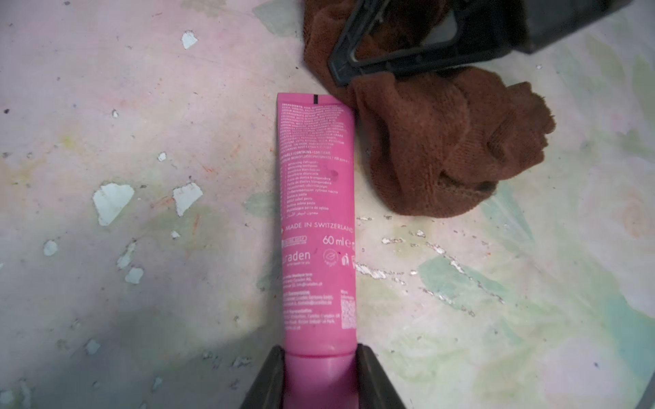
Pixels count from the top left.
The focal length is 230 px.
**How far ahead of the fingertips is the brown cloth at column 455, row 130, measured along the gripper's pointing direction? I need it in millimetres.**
About 40 mm along the axis.

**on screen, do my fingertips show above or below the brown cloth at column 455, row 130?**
The fingertips appear below the brown cloth at column 455, row 130 in the 2D image.

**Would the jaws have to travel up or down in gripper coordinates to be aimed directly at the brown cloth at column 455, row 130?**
It's up in the gripper's frame.

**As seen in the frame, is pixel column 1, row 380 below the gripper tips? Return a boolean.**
True.

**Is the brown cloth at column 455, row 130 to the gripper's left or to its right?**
Pretty sure it's right.

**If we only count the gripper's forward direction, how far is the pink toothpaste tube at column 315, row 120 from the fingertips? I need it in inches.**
That'd be 2.6 in.

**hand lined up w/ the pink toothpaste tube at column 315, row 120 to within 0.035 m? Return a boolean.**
False

